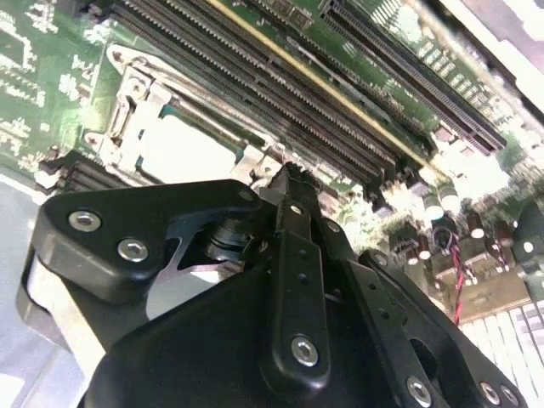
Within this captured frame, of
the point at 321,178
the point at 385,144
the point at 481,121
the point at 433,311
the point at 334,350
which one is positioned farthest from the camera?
the point at 321,178

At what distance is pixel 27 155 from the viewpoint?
19.8 centimetres

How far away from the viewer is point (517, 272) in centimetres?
16.1

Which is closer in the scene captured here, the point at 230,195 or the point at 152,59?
the point at 230,195

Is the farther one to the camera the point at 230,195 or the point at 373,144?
the point at 373,144

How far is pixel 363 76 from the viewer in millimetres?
131

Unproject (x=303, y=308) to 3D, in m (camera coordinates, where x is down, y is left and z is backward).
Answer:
(0.023, -0.007, -0.072)

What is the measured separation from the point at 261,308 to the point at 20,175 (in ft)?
0.690

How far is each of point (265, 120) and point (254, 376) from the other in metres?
0.114

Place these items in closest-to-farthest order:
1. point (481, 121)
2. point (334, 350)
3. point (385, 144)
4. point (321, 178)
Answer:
point (334, 350) → point (481, 121) → point (385, 144) → point (321, 178)

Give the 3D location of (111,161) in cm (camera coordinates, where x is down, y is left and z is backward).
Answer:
(-2.2, 8.5, -18.0)

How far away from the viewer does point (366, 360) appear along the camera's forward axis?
0.235 feet

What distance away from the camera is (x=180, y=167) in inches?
6.76

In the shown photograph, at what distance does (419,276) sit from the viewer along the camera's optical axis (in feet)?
0.634

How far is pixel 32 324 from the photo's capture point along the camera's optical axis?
0.078 m

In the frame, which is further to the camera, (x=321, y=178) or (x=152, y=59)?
(x=321, y=178)

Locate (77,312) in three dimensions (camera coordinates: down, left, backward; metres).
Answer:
(0.021, 0.037, -0.065)

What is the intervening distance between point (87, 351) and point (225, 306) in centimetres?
2.7

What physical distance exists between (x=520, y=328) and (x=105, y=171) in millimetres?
228

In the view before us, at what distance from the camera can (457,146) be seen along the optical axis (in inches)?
5.61

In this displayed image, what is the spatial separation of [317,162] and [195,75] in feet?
0.223

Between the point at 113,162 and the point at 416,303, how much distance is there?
0.161 m

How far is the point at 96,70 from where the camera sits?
0.491ft
